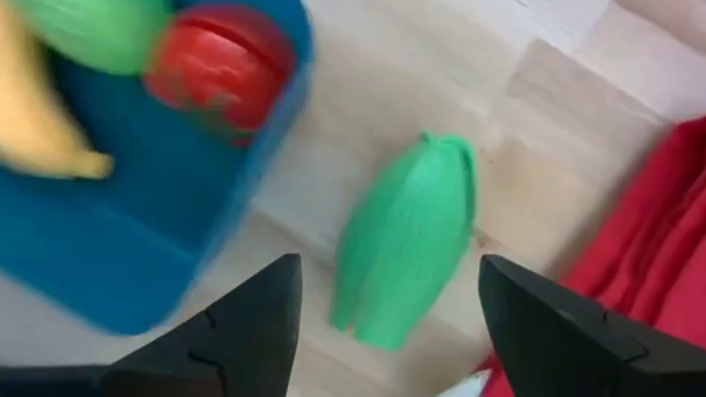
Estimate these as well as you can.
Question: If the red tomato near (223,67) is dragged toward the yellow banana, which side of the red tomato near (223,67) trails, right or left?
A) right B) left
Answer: A

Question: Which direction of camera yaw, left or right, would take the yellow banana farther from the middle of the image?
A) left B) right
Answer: B

